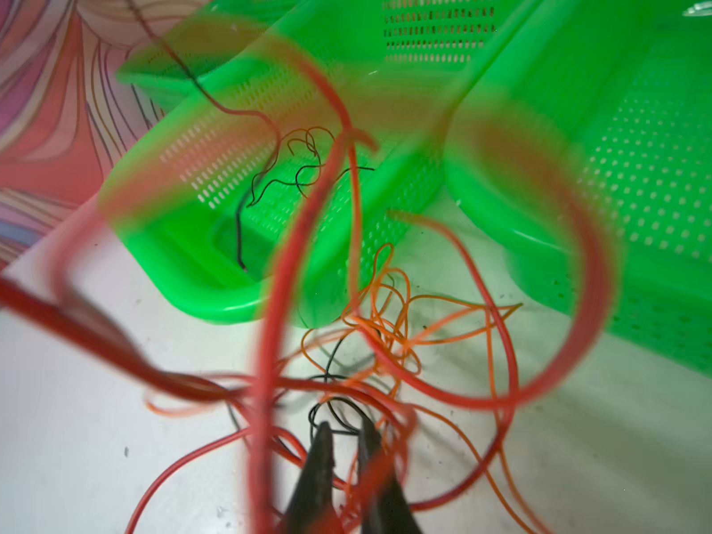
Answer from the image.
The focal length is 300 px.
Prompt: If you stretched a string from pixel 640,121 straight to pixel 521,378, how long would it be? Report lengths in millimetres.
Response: roughly 213 mm

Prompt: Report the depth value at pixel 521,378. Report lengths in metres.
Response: Somewhere near 0.170 m.

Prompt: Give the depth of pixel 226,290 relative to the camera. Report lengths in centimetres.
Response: I'd estimate 13.5 cm.

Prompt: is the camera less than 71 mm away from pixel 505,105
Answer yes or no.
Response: no

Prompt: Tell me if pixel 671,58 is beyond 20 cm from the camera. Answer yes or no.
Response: yes

